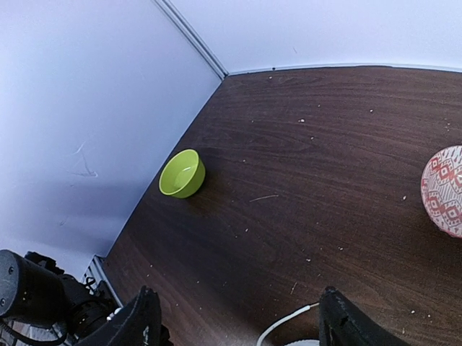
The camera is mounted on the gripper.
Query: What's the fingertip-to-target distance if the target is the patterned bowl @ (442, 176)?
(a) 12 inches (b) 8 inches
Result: a
